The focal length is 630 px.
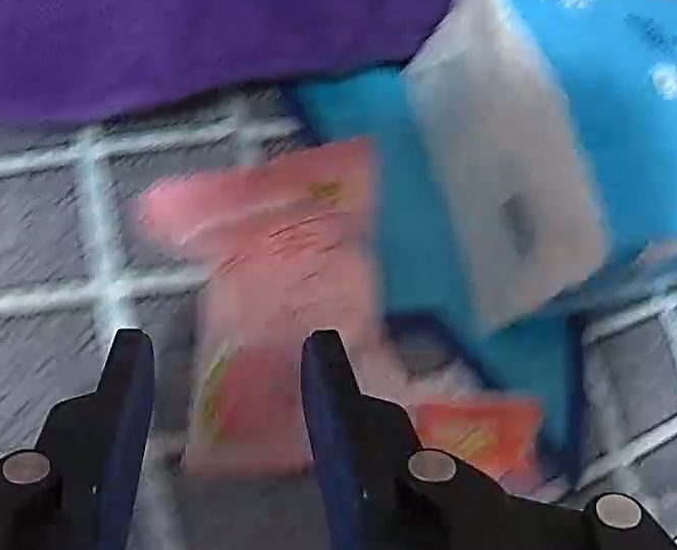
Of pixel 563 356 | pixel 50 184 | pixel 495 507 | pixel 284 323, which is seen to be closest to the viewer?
pixel 495 507

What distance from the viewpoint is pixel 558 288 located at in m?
0.14

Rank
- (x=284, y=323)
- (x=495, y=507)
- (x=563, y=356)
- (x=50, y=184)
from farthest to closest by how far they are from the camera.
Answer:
(x=563, y=356)
(x=50, y=184)
(x=284, y=323)
(x=495, y=507)

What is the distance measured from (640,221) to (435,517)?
8.4 centimetres

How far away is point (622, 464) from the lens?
0.17 metres

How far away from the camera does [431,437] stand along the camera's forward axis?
14.4cm

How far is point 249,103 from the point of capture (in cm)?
17.1

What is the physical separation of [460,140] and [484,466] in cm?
8.6

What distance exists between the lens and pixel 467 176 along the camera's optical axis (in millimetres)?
168

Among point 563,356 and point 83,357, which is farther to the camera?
point 563,356

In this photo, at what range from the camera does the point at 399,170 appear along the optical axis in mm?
180

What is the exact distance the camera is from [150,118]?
16.0 centimetres

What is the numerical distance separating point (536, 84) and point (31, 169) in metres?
0.13

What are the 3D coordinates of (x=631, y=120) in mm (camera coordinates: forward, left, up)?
(136, -71, 34)

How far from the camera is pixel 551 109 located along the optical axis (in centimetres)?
13.3

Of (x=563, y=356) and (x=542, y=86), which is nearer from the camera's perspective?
(x=542, y=86)

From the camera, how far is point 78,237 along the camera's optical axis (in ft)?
0.47

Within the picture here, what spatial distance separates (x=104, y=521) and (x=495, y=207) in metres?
0.12

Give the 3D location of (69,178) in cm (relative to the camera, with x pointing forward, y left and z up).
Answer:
(14.8, 6.8, 2.4)

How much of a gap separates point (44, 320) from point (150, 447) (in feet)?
0.13

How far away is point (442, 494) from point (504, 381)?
92 millimetres

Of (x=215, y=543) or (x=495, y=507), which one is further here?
(x=215, y=543)

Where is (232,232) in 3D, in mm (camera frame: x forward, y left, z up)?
(128, 22, 9)
